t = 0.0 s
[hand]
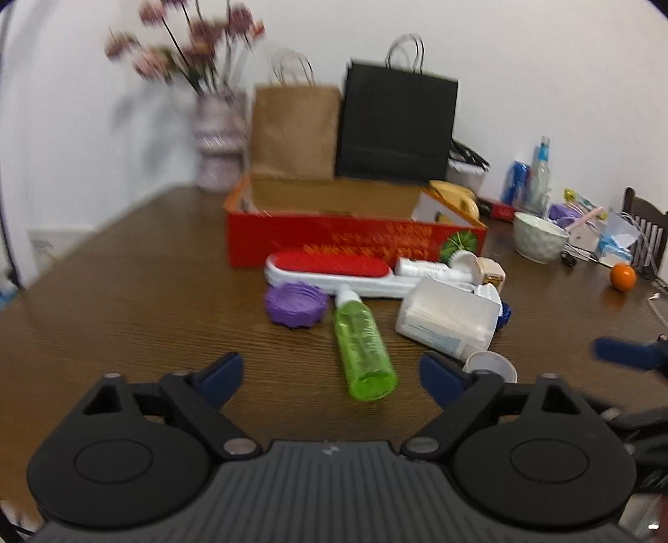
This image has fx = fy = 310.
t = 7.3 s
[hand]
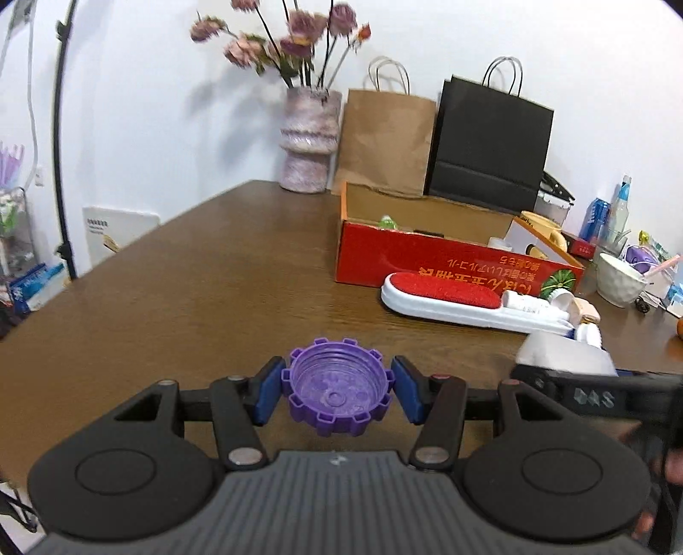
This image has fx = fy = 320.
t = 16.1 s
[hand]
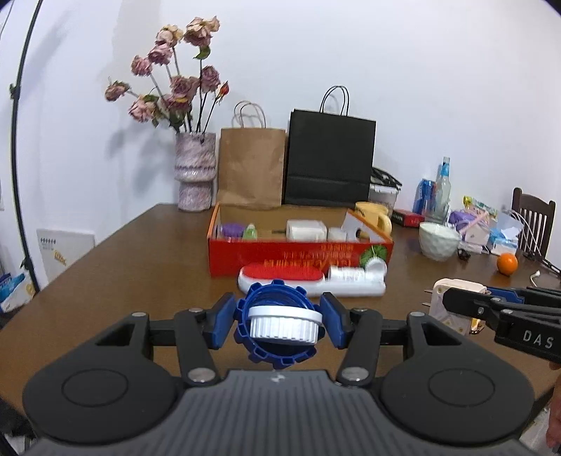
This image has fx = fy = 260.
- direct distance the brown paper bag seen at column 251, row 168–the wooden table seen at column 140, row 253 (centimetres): 43.0
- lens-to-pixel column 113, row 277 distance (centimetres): 37.4
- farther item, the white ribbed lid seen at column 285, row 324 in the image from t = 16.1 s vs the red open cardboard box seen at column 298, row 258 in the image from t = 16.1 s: red open cardboard box
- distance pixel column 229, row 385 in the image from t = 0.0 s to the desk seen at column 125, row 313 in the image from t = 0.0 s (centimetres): 20.5
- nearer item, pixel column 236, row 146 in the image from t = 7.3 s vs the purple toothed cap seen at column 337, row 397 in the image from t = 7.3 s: purple toothed cap seen at column 337, row 397 in the image from t = 7.3 s
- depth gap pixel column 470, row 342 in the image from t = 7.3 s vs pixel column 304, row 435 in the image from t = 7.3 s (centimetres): 10.7
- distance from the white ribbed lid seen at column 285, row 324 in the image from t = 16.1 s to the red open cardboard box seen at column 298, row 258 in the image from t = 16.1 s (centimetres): 30.3
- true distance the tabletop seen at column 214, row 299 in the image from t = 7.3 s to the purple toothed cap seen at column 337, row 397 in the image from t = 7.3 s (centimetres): 19.7
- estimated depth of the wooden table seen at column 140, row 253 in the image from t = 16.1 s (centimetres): 46.9
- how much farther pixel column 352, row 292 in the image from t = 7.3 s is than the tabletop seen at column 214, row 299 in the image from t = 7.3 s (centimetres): 4.9
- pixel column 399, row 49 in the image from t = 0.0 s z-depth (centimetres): 61.2
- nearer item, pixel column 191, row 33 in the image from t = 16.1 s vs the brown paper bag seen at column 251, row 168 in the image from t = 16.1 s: pixel column 191, row 33 in the image from t = 16.1 s
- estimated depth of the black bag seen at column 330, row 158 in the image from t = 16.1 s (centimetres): 72.8
